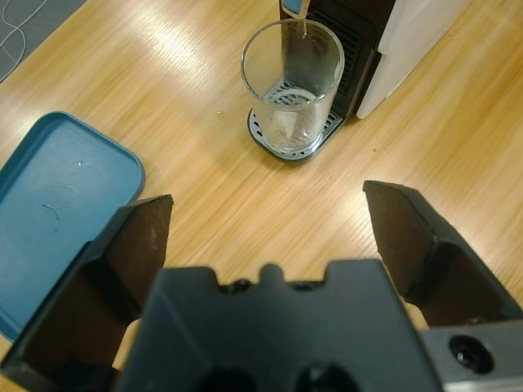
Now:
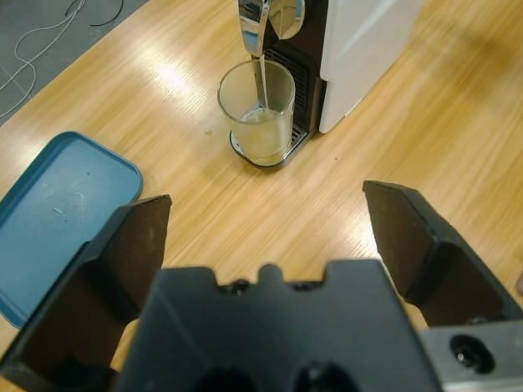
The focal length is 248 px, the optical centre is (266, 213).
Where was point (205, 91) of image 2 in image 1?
[216, 63]
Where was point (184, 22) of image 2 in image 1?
out of view
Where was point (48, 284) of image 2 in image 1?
[42, 291]
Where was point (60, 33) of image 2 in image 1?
out of view
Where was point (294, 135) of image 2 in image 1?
[327, 122]
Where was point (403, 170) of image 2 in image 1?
[454, 166]
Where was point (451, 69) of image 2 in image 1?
[510, 45]
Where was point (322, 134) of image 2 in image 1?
[358, 119]
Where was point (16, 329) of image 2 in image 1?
[11, 340]
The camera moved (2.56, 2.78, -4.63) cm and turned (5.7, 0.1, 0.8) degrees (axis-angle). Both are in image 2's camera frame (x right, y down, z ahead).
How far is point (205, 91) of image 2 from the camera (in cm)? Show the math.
Same point in image 1: (216, 63)
Lens distortion: small
With the camera's turn undone = (216, 63) rotated by (-5.7, -0.1, -0.8) degrees = (216, 96)
Parallax in x = 216 − 205 = 11 px
Pixels from centre = 216 − 266 = -50 px
Depth = (focal length × move right − pixels from centre × move ahead) / parallax = (248 × 2.56 − (-50) × (-4.63)) / 11 = (634.88 − 231.5) / 11 = 403.38 / 11 = 36.7 cm
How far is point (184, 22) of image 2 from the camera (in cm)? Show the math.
Same point in image 1: out of view, so can't triangulate
Estimated depth ≈ 41.3 cm
